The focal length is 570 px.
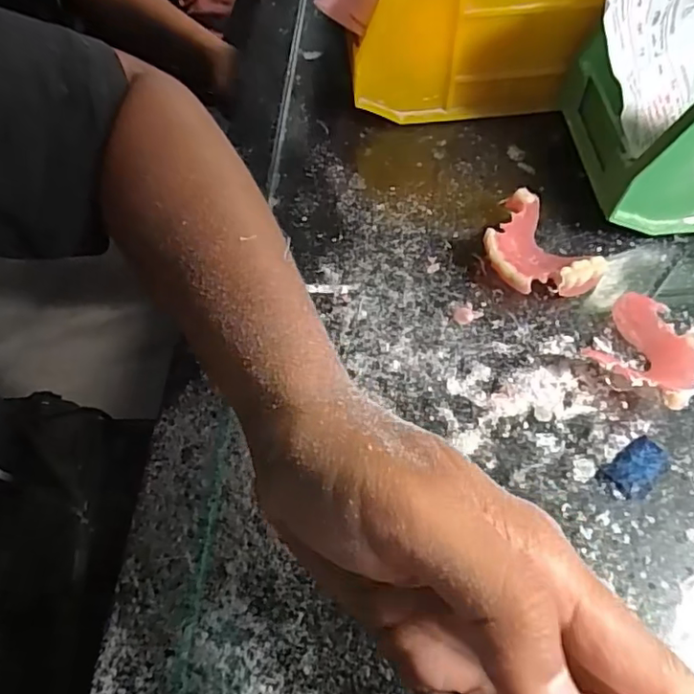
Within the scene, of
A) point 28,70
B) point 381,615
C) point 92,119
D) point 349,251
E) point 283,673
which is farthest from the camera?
point 349,251

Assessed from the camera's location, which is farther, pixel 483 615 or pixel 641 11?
pixel 641 11

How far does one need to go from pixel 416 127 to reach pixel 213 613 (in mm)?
281

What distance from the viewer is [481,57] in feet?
1.03

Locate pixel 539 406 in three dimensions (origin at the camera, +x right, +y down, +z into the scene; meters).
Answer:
(0.084, 0.026, 0.251)

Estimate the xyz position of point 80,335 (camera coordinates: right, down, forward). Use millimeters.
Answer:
(-552, -24, 1183)

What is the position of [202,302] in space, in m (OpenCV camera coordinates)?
(-0.054, -0.017, 0.214)

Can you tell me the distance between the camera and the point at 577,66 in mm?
312

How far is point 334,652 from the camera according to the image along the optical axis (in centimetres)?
20.6

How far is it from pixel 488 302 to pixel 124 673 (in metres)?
0.22

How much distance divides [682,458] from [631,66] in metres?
0.18

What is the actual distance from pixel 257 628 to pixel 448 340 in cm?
14.6

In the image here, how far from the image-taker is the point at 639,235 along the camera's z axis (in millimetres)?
293

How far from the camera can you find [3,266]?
120.4 centimetres

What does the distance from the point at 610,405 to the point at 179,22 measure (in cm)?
67.3

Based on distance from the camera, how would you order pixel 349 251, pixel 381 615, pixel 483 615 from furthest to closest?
pixel 349 251 > pixel 381 615 > pixel 483 615

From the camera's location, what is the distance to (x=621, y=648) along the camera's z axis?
0.14 meters

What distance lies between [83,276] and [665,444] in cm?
119.9

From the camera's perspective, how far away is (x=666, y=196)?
0.915ft

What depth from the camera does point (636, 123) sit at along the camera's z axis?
28.7 cm

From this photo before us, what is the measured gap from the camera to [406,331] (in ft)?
0.90

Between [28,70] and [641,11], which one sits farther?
[641,11]
